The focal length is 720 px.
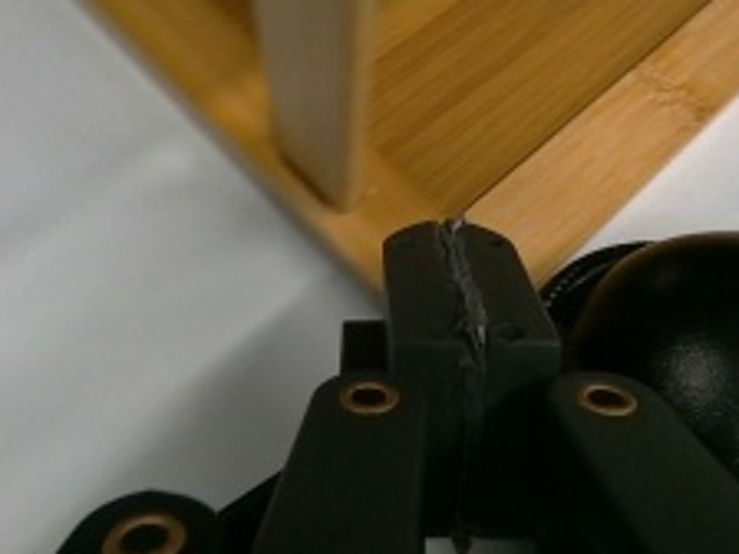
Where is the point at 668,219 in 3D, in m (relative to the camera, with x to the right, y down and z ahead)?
(0.064, -0.012, 0.151)

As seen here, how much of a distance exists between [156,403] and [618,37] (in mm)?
130

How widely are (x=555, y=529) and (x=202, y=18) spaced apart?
5.21 inches

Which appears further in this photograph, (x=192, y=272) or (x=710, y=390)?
(x=192, y=272)

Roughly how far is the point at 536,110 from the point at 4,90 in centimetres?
11.8

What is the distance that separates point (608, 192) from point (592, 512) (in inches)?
3.74

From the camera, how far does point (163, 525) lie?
0.201ft

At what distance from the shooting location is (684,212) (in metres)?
0.15

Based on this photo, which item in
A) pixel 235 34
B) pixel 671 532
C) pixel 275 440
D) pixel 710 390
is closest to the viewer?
pixel 671 532

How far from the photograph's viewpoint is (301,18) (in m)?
0.10

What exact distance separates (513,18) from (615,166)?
0.05 metres

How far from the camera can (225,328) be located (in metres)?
0.14

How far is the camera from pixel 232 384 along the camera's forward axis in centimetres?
13.5

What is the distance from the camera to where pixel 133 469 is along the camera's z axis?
12.9cm

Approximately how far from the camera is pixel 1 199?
0.15 metres

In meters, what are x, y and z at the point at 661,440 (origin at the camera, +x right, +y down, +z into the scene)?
(0.027, 0.015, 0.066)

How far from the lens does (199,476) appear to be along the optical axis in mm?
129

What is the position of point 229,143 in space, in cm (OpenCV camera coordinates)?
(-2.9, -2.8, 14.9)

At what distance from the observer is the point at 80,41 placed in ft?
0.54

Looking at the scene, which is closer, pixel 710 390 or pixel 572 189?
pixel 710 390

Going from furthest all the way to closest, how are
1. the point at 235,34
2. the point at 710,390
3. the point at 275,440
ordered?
the point at 235,34 > the point at 275,440 > the point at 710,390

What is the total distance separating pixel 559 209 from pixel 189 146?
79mm

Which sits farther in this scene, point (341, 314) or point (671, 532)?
point (341, 314)
